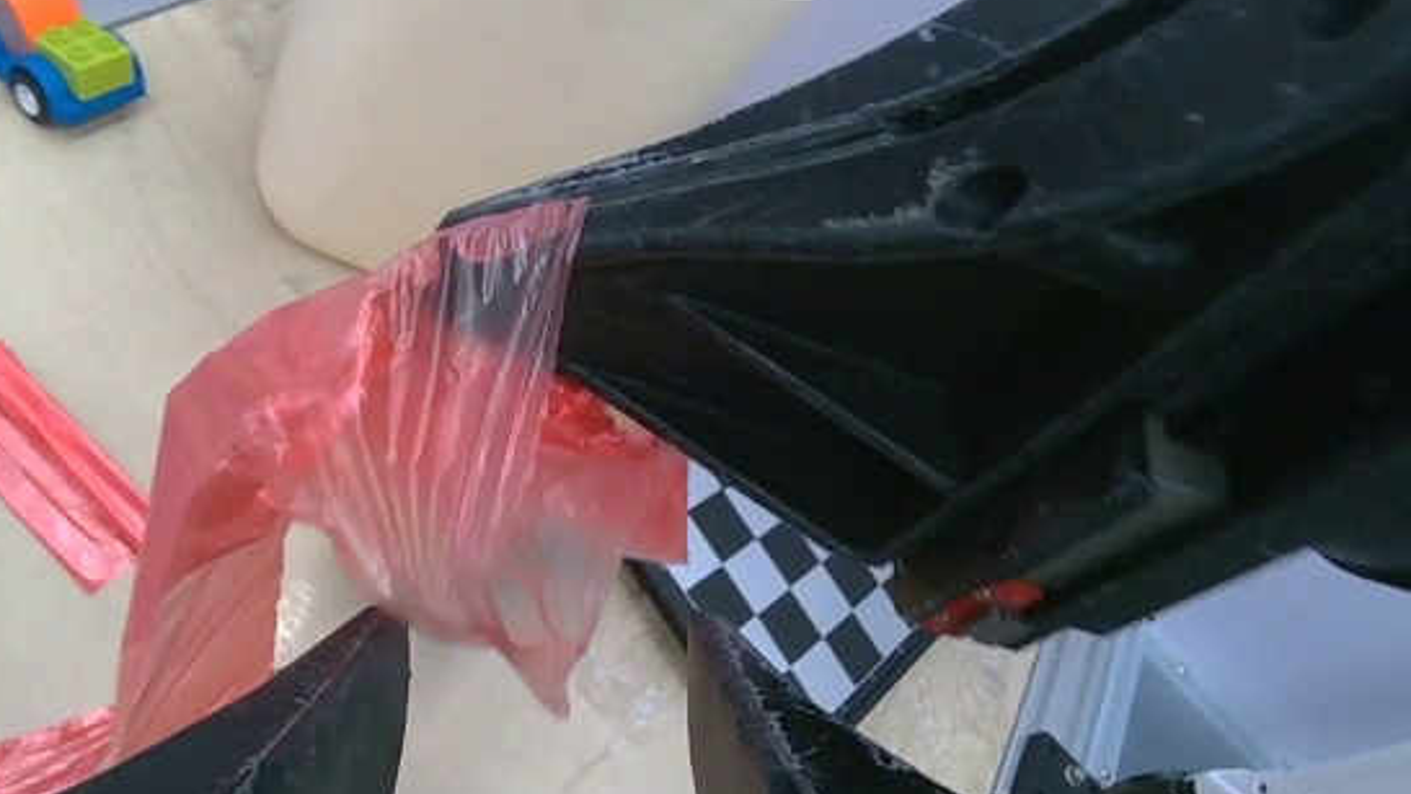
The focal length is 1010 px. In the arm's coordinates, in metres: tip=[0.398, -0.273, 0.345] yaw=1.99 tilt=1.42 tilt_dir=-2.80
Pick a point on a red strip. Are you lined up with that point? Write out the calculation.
Red strip: pixel (1, 422)
Spot straight below the gripper: (544, 629)
Error right in the image ≈ -0.116 m
Error up in the image ≈ 0.191 m
Image right, in the arm's axes = (cos(yaw), sin(yaw)) = (cos(1.99), sin(1.99)) = (-0.407, 0.913)
Image up, in the arm's axes = (-sin(yaw), cos(yaw)) = (-0.913, -0.407)
Move = error right × image right + error up × image up = -0.116 × (-0.407, 0.913) + 0.191 × (-0.913, -0.407) = (-0.127, -0.184) m
Target = tip + move = (0.398, -0.273) + (-0.127, -0.184) = (0.271, -0.457) m
Distance to move = √((-0.127)² + (-0.184)²) = 0.224 m
Lined up (within 0.02 m)? 0.224 ≥ 0.02, so no
